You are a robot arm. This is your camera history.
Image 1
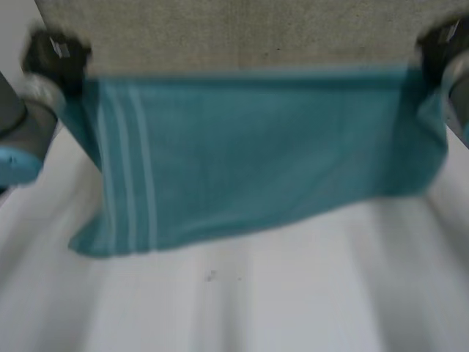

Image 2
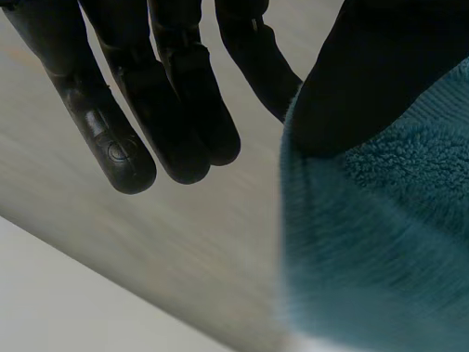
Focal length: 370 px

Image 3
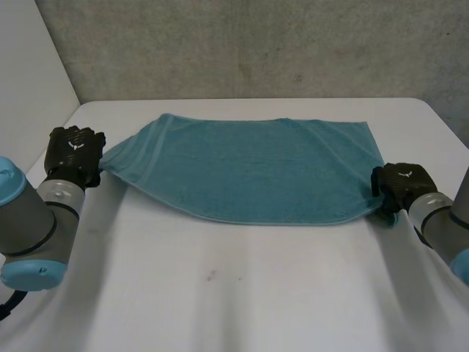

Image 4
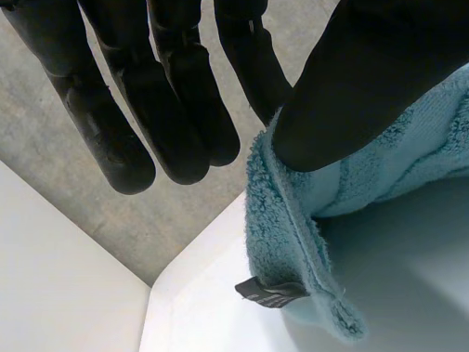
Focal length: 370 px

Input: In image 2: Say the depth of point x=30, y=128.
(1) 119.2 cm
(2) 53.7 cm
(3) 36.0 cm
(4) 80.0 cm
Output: (2) 53.7 cm
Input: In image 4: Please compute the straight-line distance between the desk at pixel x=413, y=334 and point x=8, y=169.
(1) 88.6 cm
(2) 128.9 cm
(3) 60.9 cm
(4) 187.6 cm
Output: (3) 60.9 cm
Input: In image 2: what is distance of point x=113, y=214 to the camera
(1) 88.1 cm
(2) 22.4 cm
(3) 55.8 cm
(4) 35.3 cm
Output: (3) 55.8 cm
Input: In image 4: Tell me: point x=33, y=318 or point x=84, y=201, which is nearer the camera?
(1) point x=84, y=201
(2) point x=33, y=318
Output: (2) point x=33, y=318
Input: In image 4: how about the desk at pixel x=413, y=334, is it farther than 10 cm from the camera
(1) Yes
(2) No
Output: (1) Yes
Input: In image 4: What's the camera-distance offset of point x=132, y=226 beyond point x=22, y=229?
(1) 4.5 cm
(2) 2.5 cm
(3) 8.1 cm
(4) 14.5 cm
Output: (4) 14.5 cm
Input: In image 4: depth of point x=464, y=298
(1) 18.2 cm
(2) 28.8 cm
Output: (1) 18.2 cm
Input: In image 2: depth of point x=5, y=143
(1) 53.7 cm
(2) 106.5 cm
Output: (1) 53.7 cm
